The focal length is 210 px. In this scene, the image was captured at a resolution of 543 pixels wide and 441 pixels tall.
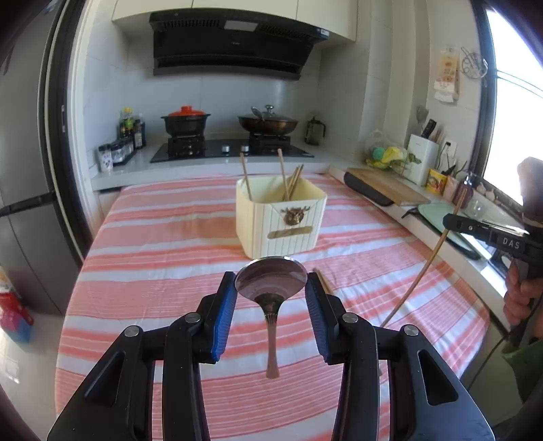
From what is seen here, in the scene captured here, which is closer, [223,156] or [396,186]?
[396,186]

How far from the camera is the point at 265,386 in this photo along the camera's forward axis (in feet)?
0.672

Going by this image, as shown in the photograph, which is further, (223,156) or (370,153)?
(370,153)

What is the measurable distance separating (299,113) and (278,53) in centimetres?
46.7

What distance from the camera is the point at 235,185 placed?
2.373ft

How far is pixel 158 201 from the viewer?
574 mm

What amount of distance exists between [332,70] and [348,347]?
4.836ft

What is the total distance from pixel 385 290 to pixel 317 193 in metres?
0.245

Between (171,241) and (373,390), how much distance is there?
17.92 inches

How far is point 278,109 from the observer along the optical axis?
1242mm

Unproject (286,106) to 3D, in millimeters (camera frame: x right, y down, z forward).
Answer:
(113, -794, 1242)

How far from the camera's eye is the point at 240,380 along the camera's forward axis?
0.208m

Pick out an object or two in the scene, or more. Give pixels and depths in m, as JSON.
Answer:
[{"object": "metal spoon", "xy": [271, 288], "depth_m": 0.122}, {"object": "striped cloth", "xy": [163, 244], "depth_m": 0.412}]

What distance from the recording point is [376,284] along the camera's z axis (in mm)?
372

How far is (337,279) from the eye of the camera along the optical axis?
0.383m

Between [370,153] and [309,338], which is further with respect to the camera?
[370,153]

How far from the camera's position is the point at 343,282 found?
14.80 inches

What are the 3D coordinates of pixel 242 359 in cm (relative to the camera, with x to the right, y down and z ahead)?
(-3.7, 17.9, 23.7)
